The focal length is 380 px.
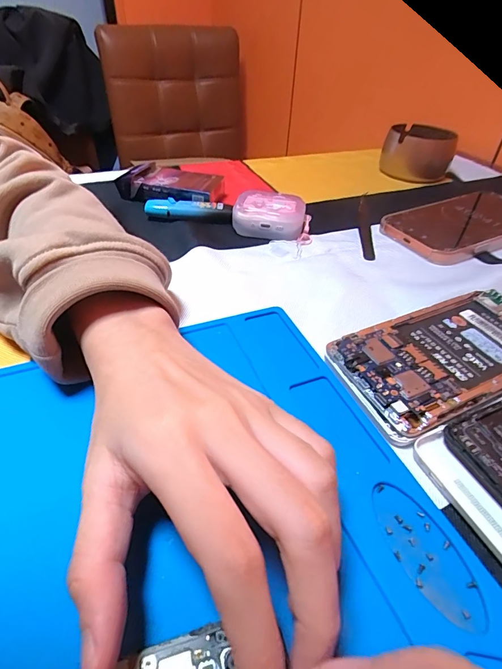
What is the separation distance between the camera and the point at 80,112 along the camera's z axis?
1.205 meters

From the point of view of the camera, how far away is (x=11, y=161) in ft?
0.882

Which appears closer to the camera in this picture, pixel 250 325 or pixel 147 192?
pixel 250 325

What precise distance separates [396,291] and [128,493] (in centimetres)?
24.1

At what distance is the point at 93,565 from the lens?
114 millimetres

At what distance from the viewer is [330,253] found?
32.9 cm

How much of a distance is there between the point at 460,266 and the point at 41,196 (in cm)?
33.0

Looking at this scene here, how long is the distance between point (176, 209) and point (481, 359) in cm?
28.4

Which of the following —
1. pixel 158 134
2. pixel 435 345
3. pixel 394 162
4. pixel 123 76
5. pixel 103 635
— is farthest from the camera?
pixel 158 134

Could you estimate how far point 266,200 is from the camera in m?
0.353

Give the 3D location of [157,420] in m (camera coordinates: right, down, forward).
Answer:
(-0.030, 0.027, 0.119)

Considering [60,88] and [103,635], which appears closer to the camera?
[103,635]

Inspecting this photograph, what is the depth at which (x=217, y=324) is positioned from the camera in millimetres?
249

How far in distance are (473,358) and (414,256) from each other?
0.140 metres

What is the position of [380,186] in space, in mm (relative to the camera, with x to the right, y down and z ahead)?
(175, -201, 509)

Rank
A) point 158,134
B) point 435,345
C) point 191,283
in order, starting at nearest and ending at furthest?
point 435,345 < point 191,283 < point 158,134

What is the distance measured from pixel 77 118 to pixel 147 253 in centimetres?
128.3

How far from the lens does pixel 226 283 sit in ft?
1.000

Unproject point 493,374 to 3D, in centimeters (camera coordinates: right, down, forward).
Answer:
(13.6, 2.3, 21.1)

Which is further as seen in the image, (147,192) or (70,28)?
(70,28)

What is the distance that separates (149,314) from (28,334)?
0.056 m

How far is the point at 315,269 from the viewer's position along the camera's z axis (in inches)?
12.05

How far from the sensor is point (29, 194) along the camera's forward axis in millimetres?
253
